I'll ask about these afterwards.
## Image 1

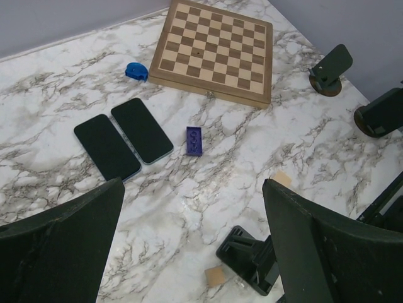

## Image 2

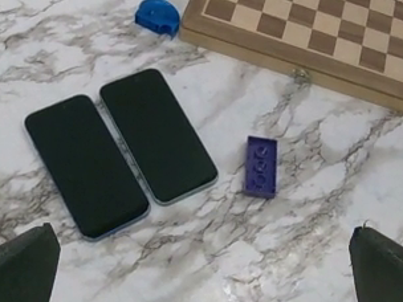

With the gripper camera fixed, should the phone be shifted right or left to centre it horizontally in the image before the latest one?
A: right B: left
A
